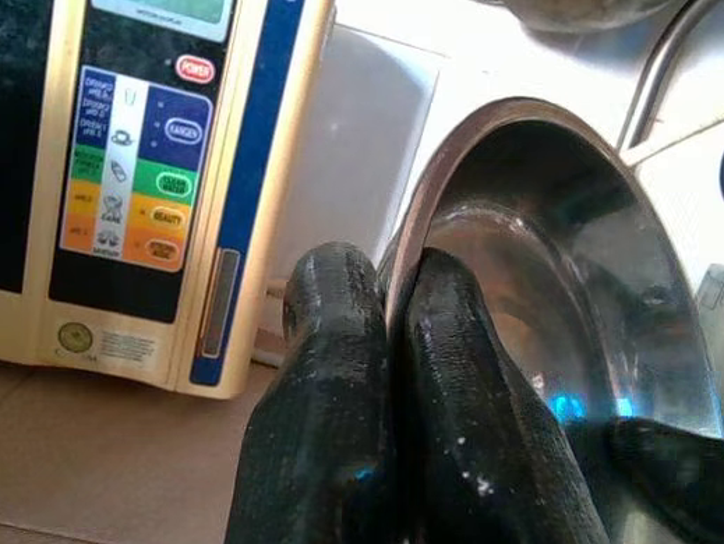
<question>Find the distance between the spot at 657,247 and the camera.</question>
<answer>Roughly 7.7 in</answer>
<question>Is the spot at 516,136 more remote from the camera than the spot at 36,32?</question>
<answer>Nope</answer>
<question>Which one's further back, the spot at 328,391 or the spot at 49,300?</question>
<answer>The spot at 49,300</answer>
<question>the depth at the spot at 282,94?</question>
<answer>Roughly 11.9 in</answer>
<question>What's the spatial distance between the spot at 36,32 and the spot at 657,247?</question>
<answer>Roughly 11.8 in</answer>
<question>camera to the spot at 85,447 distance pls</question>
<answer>Roughly 12.2 in</answer>
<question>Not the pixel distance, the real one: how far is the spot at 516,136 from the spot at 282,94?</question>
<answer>Roughly 7.2 in</answer>
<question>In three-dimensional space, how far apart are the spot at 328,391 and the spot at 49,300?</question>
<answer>Roughly 12.0 in</answer>
